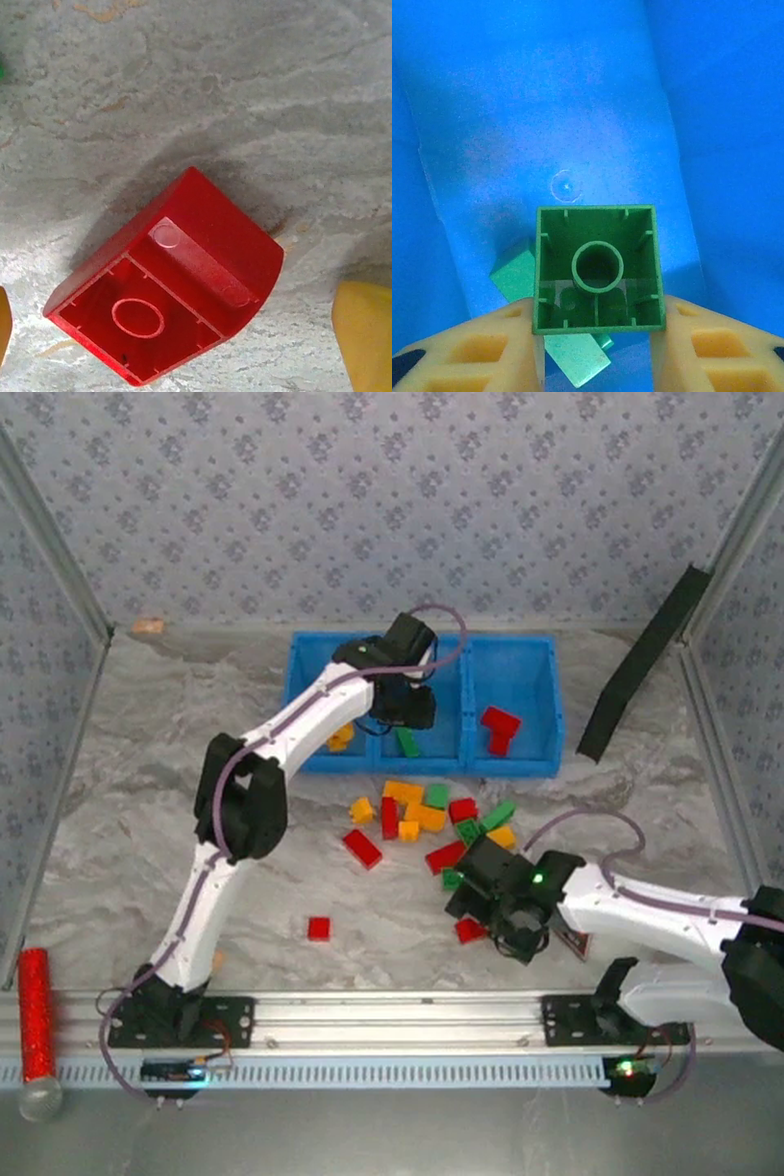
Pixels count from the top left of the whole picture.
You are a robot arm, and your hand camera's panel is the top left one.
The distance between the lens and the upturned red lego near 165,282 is 8 cm.
